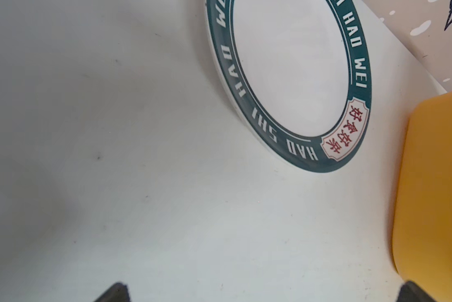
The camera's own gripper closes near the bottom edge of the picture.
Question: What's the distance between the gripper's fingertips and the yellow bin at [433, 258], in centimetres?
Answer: 21.4

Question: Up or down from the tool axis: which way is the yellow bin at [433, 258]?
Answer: down

